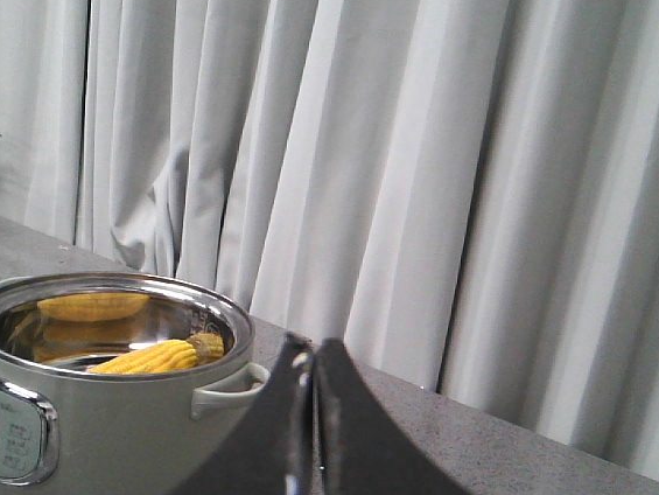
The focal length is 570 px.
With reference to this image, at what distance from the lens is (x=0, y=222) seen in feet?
4.068

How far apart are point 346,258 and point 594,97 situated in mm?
398

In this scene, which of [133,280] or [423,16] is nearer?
[133,280]

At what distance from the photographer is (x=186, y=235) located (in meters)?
1.016

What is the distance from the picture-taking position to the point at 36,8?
1149 mm

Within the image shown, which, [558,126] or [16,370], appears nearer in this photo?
[16,370]

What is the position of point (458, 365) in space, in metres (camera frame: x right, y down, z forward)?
(0.178, 0.163, 0.801)

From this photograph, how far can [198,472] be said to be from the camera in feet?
0.236

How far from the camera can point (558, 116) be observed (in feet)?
2.315

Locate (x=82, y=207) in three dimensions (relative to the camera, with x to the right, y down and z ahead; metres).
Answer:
(-0.507, -0.083, 1.163)

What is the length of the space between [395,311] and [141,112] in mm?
615

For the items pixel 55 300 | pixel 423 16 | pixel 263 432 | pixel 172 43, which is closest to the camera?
pixel 263 432

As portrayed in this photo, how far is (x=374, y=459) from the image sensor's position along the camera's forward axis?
0.242 feet

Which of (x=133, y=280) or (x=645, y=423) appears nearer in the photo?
(x=133, y=280)

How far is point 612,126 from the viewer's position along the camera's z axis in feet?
2.309

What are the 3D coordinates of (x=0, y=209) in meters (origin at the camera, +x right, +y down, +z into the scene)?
(-0.750, -0.087, 1.295)

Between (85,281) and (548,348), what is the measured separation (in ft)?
1.912

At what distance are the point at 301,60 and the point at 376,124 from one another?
165 mm

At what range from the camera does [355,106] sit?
0.842m

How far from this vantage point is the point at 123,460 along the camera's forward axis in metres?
0.417

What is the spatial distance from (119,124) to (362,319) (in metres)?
0.581

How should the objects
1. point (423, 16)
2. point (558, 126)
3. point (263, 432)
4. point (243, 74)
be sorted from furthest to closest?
point (243, 74), point (423, 16), point (558, 126), point (263, 432)

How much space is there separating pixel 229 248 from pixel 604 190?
0.591 metres
